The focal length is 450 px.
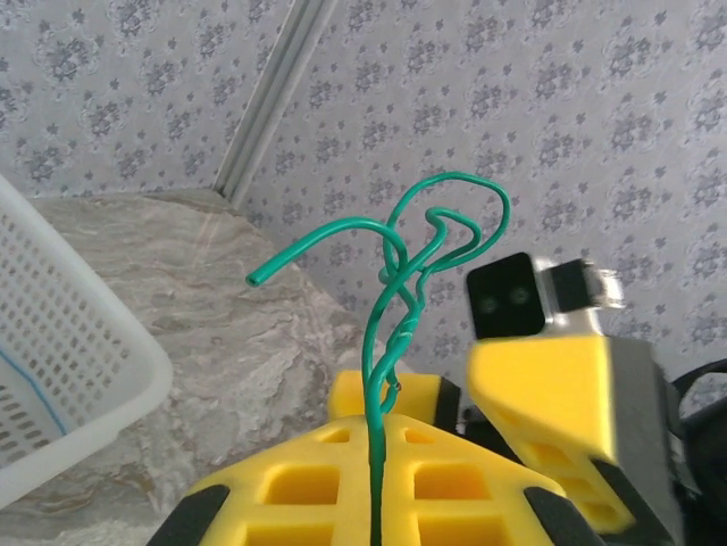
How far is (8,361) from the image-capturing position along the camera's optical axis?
0.349m

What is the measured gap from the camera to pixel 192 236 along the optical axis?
627 millimetres

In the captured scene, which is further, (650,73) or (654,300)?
(654,300)

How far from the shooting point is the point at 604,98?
549 millimetres

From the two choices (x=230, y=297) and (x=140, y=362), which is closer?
(x=140, y=362)

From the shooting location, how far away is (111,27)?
481 mm

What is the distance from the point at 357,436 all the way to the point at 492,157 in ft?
1.970

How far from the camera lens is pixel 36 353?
344 mm

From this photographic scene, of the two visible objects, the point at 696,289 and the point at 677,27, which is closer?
the point at 677,27

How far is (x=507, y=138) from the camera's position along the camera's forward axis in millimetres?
607

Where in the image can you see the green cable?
(392, 273)

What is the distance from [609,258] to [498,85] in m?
0.274

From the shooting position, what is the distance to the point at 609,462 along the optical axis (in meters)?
0.105

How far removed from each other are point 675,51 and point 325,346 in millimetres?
549

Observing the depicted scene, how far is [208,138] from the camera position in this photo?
709mm

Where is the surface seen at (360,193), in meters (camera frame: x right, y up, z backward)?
(-0.014, 0.128, -0.720)

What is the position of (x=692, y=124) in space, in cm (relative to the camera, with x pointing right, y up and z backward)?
(37.9, 17.5, -51.7)

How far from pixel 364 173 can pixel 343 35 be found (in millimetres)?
208
